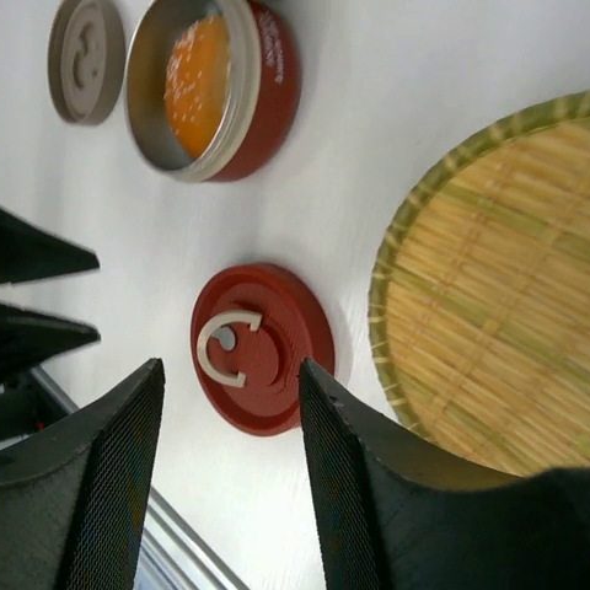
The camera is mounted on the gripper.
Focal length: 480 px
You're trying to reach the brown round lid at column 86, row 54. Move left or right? left
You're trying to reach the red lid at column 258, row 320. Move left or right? right
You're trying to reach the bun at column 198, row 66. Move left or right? left
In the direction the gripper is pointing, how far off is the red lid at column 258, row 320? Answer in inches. 4.3
